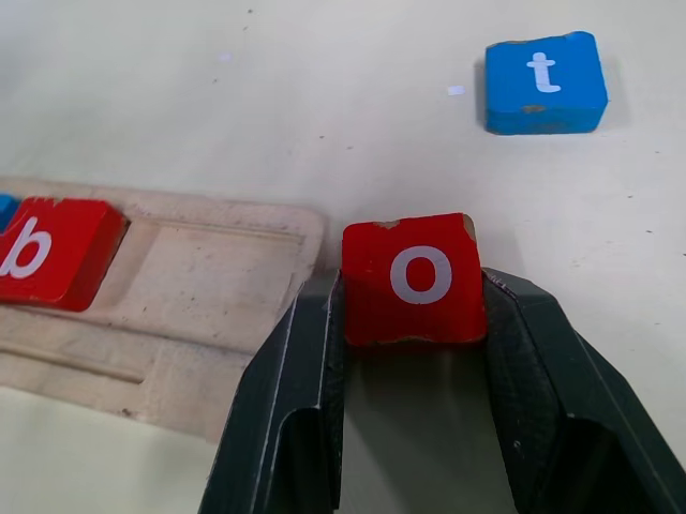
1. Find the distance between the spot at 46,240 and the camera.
11.7 centimetres
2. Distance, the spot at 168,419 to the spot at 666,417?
10.8 centimetres
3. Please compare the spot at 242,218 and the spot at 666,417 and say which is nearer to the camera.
The spot at 666,417
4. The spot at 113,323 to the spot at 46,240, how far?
3.1 centimetres
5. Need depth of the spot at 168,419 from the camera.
9.8 centimetres
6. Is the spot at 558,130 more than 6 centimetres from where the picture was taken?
Yes
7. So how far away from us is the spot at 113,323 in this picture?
11.2 centimetres
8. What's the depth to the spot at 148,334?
10.9 centimetres
